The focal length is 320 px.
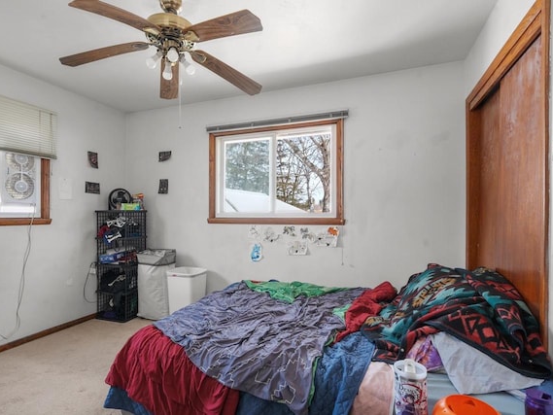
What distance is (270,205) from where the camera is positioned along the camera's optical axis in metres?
3.42

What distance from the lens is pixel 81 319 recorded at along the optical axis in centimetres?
344

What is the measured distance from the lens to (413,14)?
2.07m

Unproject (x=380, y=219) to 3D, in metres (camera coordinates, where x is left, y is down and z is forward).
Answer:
(-0.94, 0.11, 2.92)

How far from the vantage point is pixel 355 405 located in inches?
52.4

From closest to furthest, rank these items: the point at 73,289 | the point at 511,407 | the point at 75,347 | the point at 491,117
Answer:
the point at 511,407 < the point at 491,117 < the point at 75,347 < the point at 73,289

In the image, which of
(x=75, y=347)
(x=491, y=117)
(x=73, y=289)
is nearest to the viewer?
(x=491, y=117)

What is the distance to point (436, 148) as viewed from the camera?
274cm

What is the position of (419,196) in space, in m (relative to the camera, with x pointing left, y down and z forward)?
(-1.24, -0.09, 2.79)

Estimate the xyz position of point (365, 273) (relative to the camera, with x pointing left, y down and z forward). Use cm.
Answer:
(-82, 61, 297)

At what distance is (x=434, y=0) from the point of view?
1.93m

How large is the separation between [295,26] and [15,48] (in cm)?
214

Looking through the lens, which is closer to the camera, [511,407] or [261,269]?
[511,407]

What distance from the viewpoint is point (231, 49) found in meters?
2.46

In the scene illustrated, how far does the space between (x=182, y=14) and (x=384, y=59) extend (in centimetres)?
163

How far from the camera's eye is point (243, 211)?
3548mm

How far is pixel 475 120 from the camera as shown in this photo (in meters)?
2.50

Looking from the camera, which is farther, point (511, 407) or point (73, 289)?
point (73, 289)

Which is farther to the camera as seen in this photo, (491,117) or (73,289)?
(73,289)

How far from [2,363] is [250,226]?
2.34m

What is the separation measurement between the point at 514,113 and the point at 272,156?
2.12 metres

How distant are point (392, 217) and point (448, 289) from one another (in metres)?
1.26

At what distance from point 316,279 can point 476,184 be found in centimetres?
159
